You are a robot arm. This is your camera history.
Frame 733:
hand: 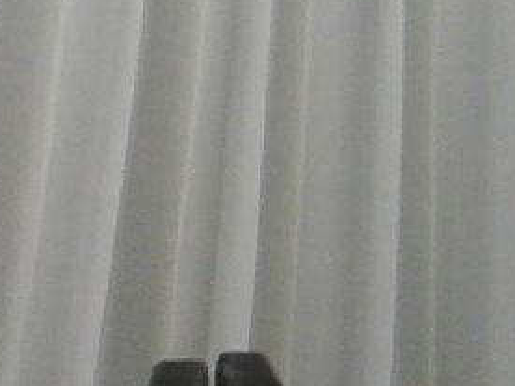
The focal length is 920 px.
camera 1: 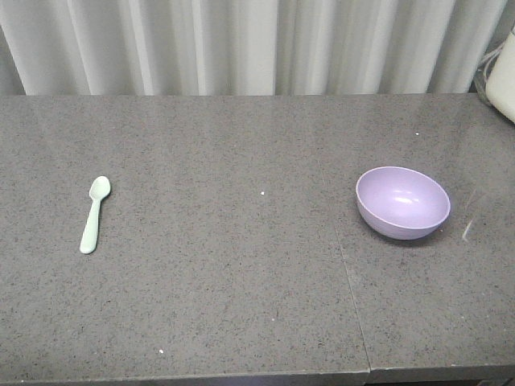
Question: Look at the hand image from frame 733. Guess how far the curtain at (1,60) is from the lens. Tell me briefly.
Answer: 962mm, roughly.

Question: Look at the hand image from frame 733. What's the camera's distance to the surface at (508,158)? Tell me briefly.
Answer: Roughly 1004mm.

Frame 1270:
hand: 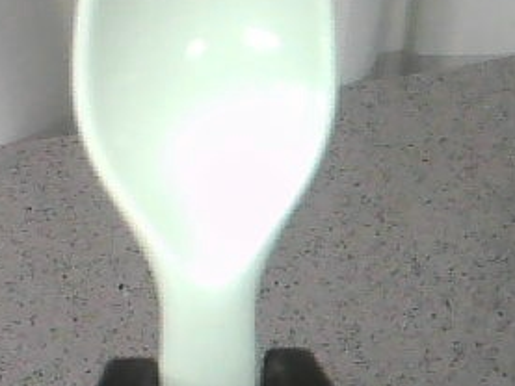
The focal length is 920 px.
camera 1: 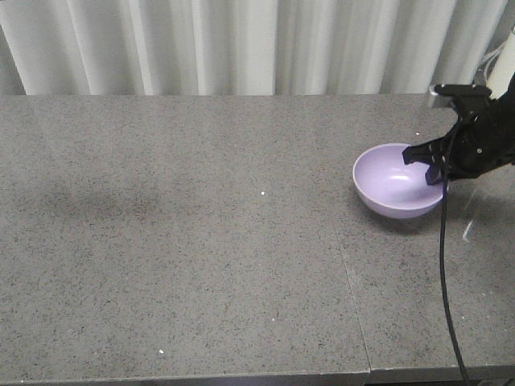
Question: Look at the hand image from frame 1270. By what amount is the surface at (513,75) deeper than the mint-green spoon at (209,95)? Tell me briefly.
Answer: Just about 546mm.

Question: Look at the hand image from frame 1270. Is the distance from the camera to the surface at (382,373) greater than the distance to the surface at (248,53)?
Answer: yep

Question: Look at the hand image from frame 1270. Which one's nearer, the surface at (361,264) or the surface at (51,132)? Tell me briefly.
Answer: It's the surface at (361,264).

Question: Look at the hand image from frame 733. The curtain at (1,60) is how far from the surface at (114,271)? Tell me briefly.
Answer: They're about 267mm apart.

